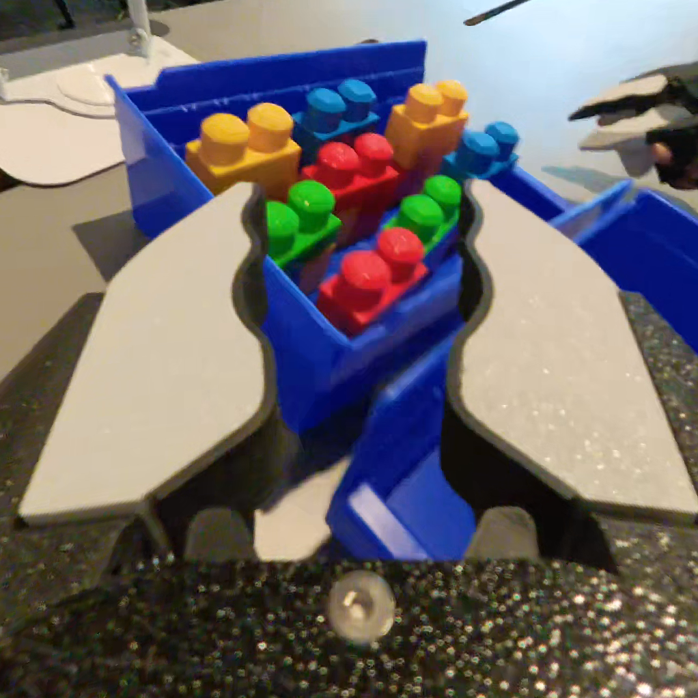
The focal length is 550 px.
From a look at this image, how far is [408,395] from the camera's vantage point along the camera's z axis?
21.8cm

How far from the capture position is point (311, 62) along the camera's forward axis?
0.366 metres

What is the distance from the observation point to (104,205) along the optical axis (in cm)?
36.7

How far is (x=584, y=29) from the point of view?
98.6cm

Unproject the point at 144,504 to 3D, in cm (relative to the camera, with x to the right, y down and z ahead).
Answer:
(-2.3, 1.6, 6.8)

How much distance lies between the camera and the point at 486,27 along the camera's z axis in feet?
2.794

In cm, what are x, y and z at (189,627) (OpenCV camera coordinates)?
(-1.4, 2.3, 5.5)

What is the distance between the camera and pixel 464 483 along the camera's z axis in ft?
0.263

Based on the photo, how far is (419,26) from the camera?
0.717 metres

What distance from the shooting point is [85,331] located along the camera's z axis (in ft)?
0.285

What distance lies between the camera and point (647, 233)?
365 mm

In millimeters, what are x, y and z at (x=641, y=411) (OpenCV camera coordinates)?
(39, 7, 76)
